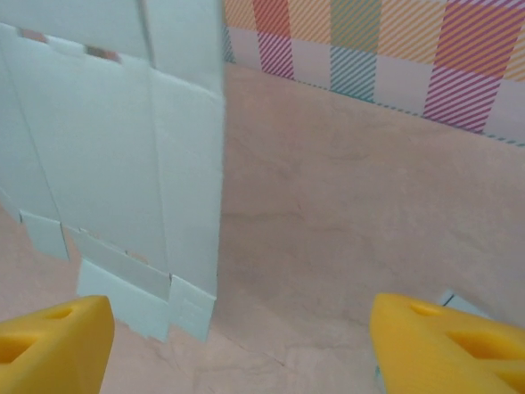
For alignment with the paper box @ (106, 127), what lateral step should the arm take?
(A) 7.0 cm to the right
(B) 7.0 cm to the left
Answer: (B)
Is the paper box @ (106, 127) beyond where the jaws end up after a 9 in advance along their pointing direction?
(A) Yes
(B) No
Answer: (B)
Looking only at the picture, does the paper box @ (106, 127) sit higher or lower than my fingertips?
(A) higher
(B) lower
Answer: (A)
